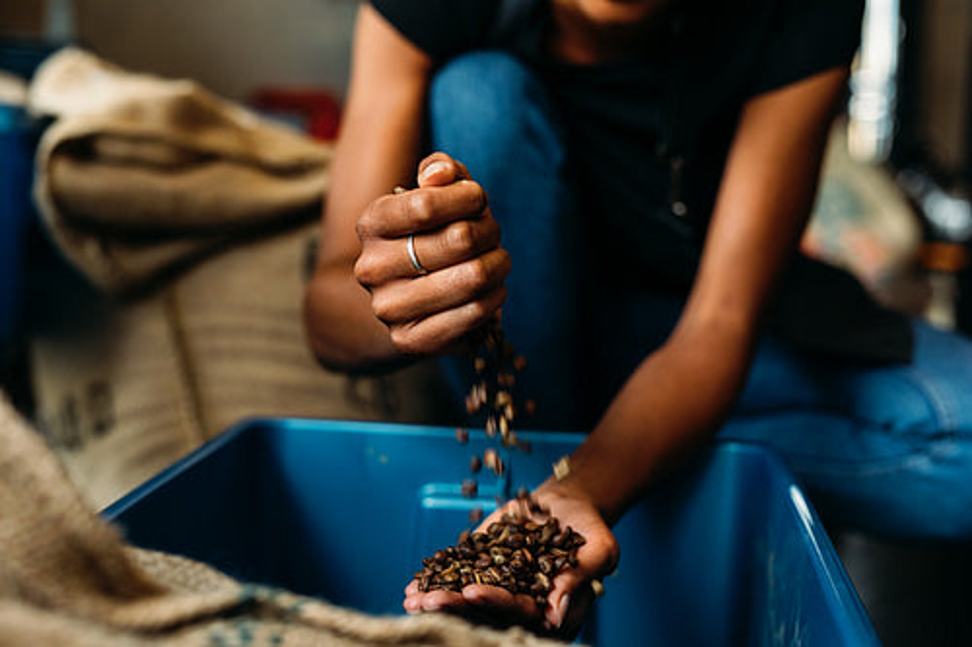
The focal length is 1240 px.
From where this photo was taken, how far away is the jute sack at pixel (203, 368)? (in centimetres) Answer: 160.0 cm.
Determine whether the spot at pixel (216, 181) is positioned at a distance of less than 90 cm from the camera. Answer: No.
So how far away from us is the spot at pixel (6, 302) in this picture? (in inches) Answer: 56.2 in.
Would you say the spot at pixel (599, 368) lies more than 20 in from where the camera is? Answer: Yes.
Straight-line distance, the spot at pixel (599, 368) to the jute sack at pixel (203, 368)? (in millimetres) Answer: 512 mm.
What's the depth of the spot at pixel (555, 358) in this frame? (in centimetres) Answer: 136.4 cm.
